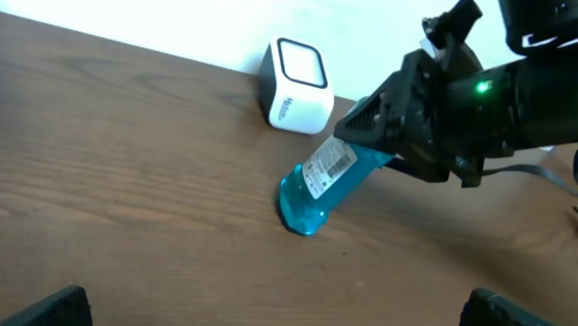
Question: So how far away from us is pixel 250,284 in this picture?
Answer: 316 millimeters

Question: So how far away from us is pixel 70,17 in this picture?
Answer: 520 millimeters

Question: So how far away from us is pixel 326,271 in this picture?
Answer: 362 millimeters

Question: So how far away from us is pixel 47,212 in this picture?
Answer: 290 millimeters

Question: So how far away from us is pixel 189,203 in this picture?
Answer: 359 millimeters

